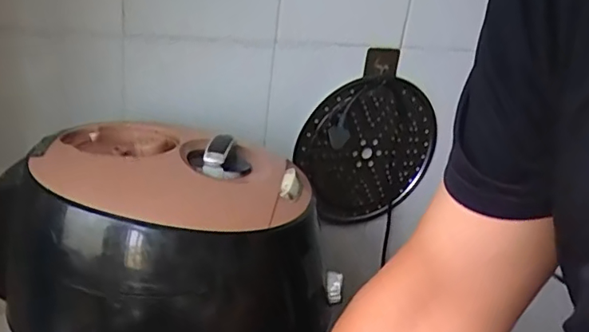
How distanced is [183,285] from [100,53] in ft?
1.202

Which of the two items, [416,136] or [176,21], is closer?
[176,21]

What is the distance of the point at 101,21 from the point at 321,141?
355mm

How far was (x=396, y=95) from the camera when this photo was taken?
85.7cm

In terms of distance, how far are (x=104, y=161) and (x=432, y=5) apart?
0.536 metres

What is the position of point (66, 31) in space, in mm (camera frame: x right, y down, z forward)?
(-263, -155, 636)

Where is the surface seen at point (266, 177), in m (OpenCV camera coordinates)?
(-0.028, 0.012, 0.557)

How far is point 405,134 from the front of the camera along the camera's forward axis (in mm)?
896

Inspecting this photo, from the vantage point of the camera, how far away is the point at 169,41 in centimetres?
72.9

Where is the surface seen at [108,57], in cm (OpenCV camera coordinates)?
(-24.8, -14.4, 73.1)

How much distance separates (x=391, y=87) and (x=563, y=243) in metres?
0.560

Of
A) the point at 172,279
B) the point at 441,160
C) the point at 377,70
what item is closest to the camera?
the point at 172,279

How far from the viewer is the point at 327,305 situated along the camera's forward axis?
610mm

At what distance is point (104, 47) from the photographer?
718 millimetres

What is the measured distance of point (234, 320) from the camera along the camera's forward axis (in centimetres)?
57.0

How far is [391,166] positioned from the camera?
3.000ft

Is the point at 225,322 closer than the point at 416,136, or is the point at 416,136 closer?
the point at 225,322

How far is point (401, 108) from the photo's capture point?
873 millimetres

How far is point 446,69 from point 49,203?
0.630 m

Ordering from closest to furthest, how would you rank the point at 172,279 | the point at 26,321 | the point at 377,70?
1. the point at 172,279
2. the point at 26,321
3. the point at 377,70

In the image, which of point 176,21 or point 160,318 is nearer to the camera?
point 160,318

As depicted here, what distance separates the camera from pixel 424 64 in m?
0.860

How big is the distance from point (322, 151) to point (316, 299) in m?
0.305
